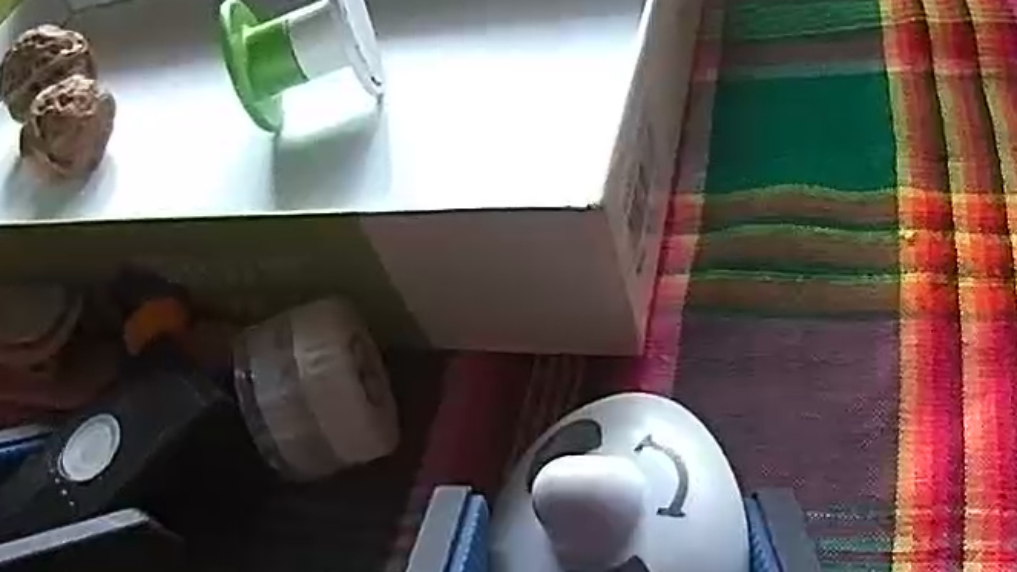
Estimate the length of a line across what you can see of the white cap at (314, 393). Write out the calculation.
True size ~ 2.6 cm
Edge pixels: (287, 311), (340, 468)
Size in pixels = sqrt((340 - 287)**2 + (468 - 311)**2) = 166 px
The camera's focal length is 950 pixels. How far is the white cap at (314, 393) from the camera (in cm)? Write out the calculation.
Distance from the camera = focal length * true size / size in pixels = 950 * 2.6 / 166 = 14.9 cm
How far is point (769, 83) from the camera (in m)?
0.20
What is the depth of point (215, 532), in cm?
14.9
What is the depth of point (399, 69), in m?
0.22
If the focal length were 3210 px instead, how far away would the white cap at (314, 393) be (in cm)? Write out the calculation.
Distance from the camera = focal length * true size / size in pixels = 3210 * 2.6 / 166 = 50.3 cm
